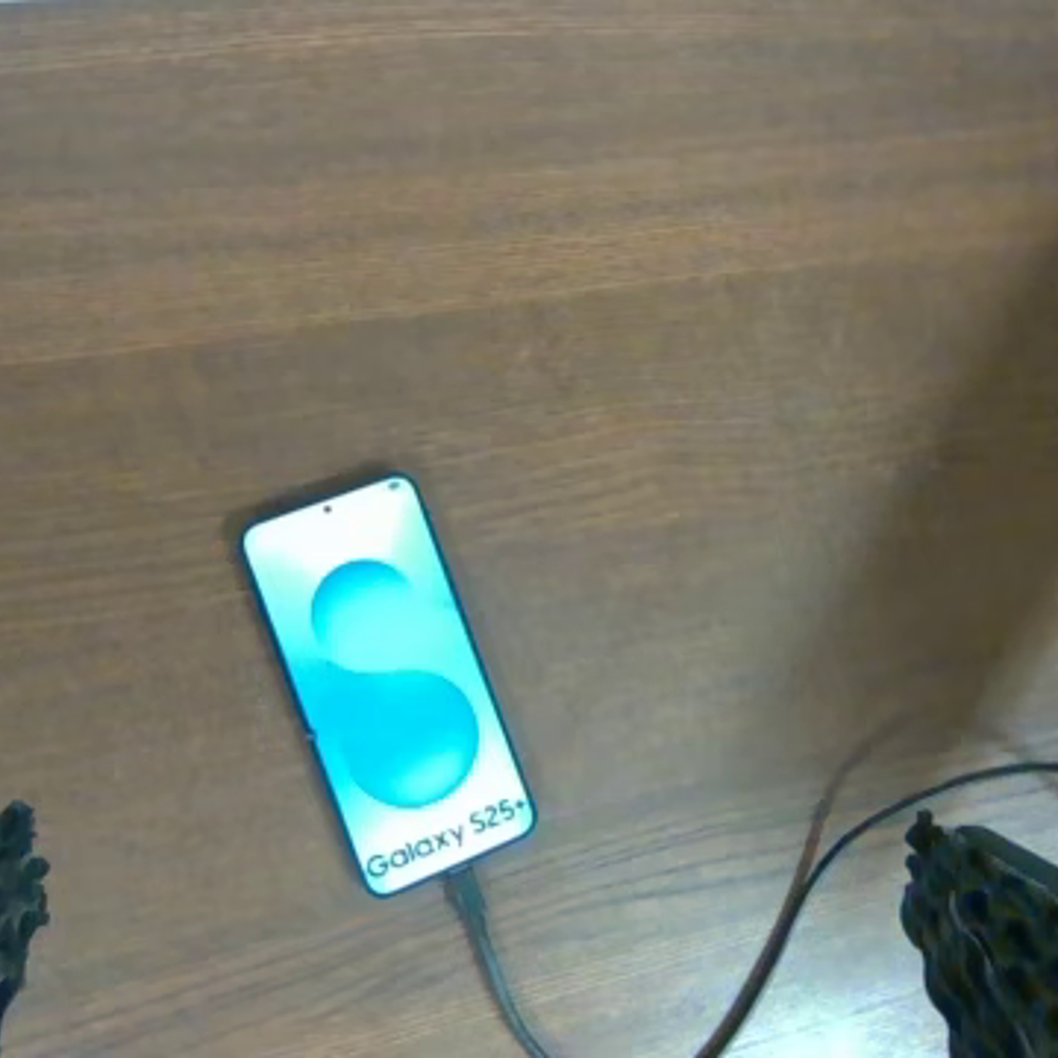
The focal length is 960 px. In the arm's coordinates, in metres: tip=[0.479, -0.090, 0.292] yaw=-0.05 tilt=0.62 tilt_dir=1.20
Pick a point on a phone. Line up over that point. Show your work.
Phone: pixel (362, 612)
Where the gripper would land: (325, 706)
Offset right in the picture: about 0.013 m
Offset up in the picture: about 0.038 m
Picture right, in the arm's axes = (cos(yaw), sin(yaw)) = (cos(-0.05), sin(-0.05)) = (0.999, -0.050)
Picture up, in the arm's axes = (-sin(yaw), cos(yaw)) = (0.050, 0.999)
Move = offset right * picture right + offset up * picture up = 0.013 * (0.999, -0.050) + 0.038 * (0.050, 0.999) = (0.015, 0.037) m
Goal = tip + move = (0.479, -0.090) + (0.015, 0.037) = (0.494, -0.053) m
Length of the move = sqrt(0.015^2 + 0.037^2) = 0.040 m
Lined up before moving (within 0.02 m)? 0.040 >= 0.02, so no
